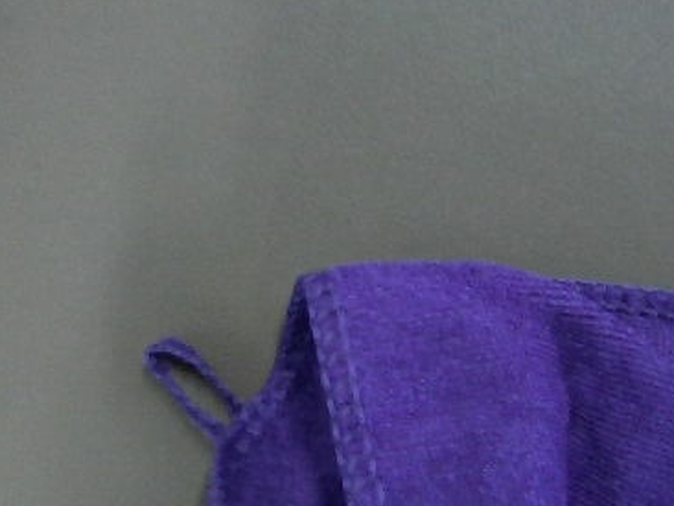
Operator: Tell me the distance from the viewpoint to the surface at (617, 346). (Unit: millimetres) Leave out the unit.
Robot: 152
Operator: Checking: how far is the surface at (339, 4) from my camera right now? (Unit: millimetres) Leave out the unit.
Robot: 164
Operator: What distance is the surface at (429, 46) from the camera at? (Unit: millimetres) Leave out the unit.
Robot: 164
